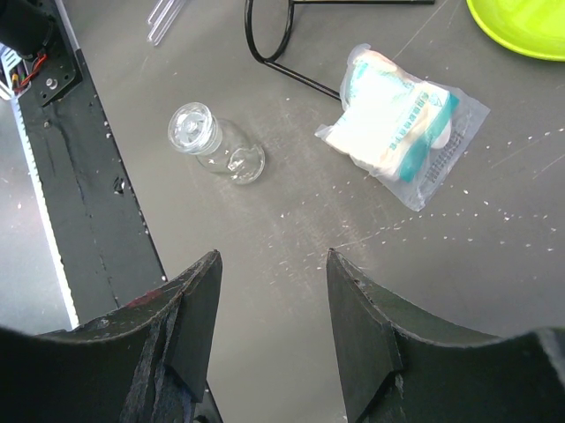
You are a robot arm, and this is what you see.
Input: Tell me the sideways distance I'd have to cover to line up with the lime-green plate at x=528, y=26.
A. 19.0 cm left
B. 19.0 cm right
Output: B
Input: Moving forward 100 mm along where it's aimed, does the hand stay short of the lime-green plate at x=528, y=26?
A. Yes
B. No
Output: A
